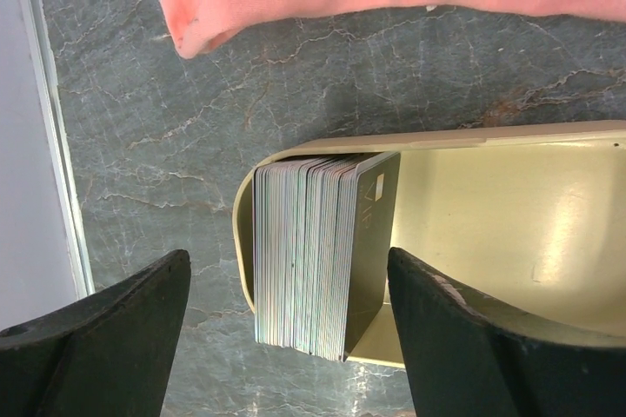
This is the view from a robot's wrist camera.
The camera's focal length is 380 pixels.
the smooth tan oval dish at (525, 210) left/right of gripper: right
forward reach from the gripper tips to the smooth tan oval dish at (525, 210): 2.5 cm
